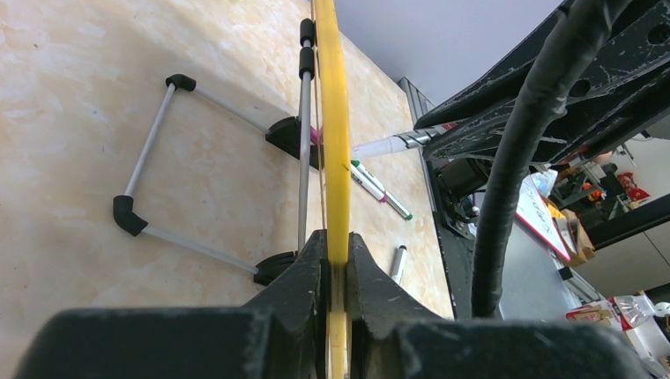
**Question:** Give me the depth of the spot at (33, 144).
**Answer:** About 213 mm.

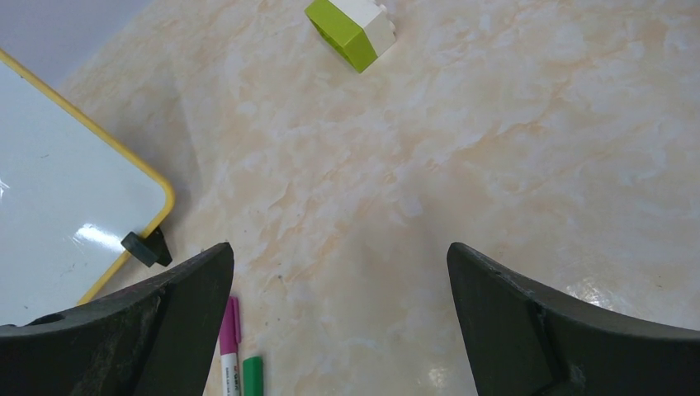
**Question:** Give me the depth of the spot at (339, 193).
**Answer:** About 256 mm.

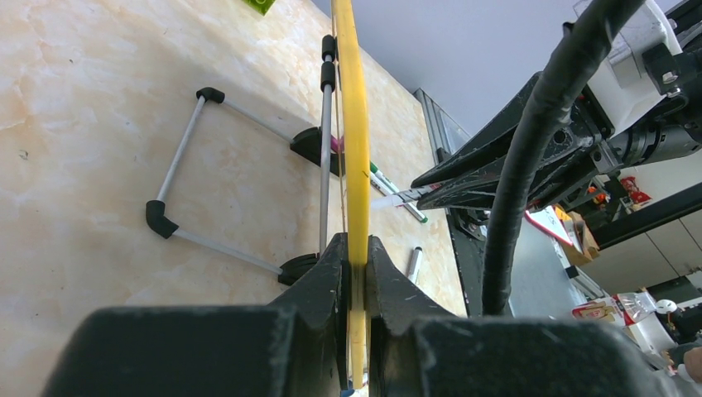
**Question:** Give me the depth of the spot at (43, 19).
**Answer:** About 247 mm.

